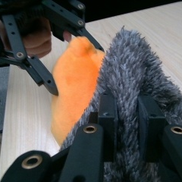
What's the camera depth reading for the grey sock at pixel x=136, y=95?
a) 8.6 cm b) 14.8 cm
-> a) 8.6 cm
Which is closest to the camera between the orange plush toy at pixel x=73, y=87 and the spot at pixel x=108, y=86?
a) the spot at pixel x=108, y=86 b) the orange plush toy at pixel x=73, y=87
-> a) the spot at pixel x=108, y=86
How far apart are the orange plush toy at pixel x=73, y=87 and the grey sock at pixel x=136, y=95 in real space, point to point?
a) 3.1 cm b) 10.3 cm c) 4.6 cm d) 6.9 cm
-> d) 6.9 cm
How much is the distance from the spot at pixel x=2, y=83 to the spot at pixel x=157, y=69?
a) 110.6 cm b) 163.1 cm
-> b) 163.1 cm
For this image, determine the depth of the spot at pixel x=95, y=56.
a) 7.1 cm b) 14.3 cm
-> b) 14.3 cm
